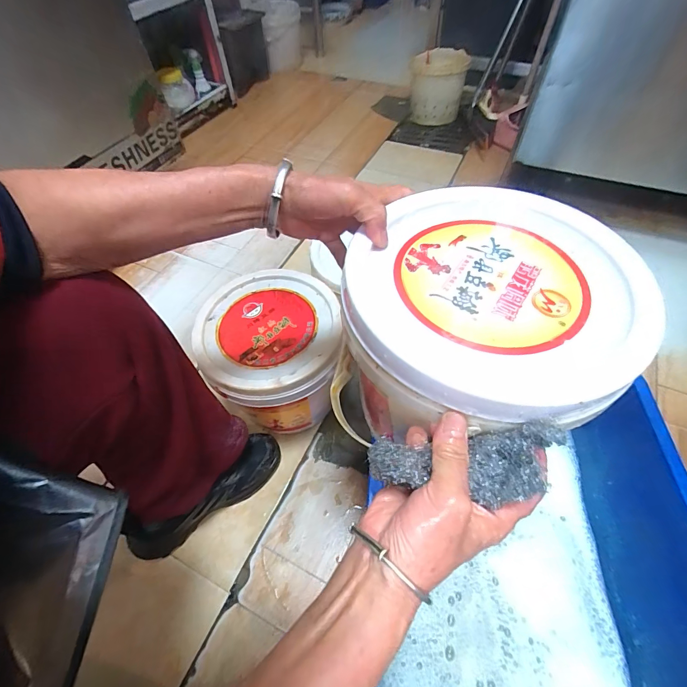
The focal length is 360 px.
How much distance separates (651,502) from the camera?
45.4 centimetres

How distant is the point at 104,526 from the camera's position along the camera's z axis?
303 millimetres

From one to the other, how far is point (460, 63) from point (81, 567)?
167.8 cm

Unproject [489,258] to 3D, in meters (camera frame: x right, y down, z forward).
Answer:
(0.129, -0.075, 0.315)

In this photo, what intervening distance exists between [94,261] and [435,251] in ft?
0.951

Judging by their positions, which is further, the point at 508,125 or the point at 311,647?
the point at 508,125

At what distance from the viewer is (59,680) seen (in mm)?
265

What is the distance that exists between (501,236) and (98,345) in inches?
14.47

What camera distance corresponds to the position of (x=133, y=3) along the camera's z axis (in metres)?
1.069

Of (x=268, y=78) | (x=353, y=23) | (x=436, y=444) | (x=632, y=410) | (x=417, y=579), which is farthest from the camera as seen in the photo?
(x=353, y=23)

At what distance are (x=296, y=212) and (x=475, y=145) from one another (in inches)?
49.60

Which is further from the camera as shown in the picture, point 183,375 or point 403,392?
point 183,375

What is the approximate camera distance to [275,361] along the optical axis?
551mm

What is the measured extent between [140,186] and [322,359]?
32.0 cm

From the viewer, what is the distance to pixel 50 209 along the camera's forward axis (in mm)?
267

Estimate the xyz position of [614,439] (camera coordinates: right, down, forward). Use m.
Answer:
(0.389, 0.137, 0.514)

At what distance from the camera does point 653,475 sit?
17.85 inches

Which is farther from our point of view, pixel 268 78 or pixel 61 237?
pixel 268 78

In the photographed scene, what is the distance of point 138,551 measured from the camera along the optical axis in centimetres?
57.7

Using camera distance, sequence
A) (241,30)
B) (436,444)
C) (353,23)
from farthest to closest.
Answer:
(353,23)
(241,30)
(436,444)

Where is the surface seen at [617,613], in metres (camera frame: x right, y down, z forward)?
(0.369, 0.364, 0.482)

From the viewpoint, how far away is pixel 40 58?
0.763m

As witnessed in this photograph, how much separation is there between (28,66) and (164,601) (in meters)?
1.100
